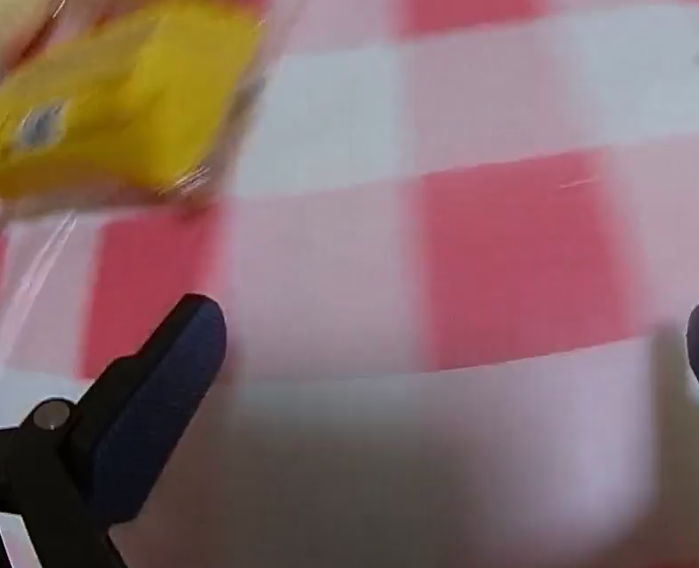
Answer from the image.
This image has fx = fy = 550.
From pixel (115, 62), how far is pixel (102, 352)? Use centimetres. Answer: I'd say 8.9 cm.
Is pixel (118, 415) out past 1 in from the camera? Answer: yes
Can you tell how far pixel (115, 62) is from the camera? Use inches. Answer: 5.9 in, roughly.
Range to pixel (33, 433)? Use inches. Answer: Around 3.1 in.
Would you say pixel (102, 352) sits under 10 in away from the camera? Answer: yes
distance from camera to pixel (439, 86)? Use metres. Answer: It's roughly 0.166 m from the lens.
